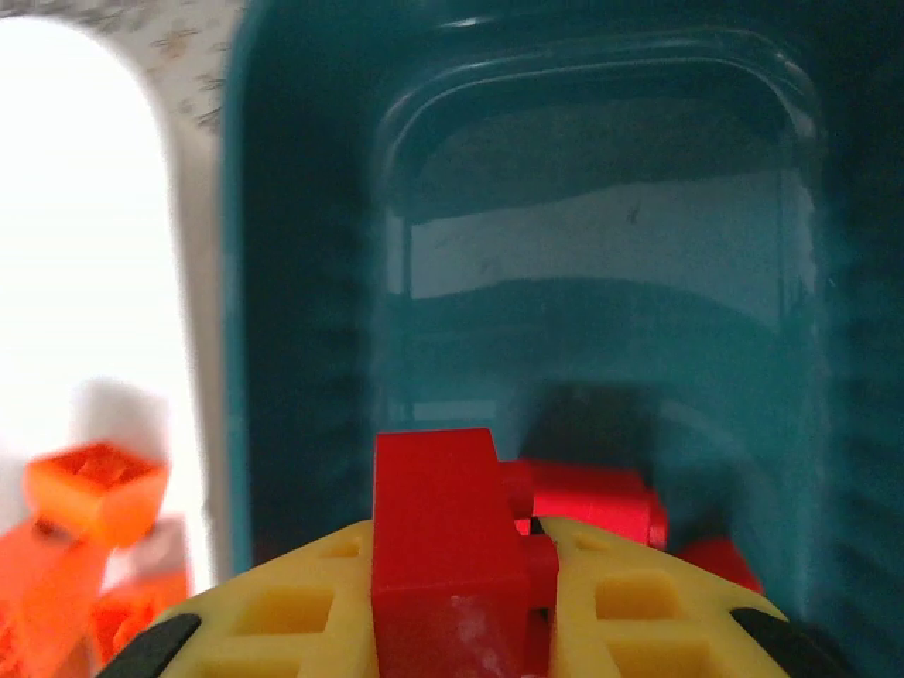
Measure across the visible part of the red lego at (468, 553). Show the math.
Physical size: about 2.4 cm
Edges: (373, 553), (555, 553)
Apparent size = 555 - 373 = 182 px
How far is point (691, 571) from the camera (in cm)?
7.1
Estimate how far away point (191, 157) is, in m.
0.20
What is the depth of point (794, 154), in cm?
15.4
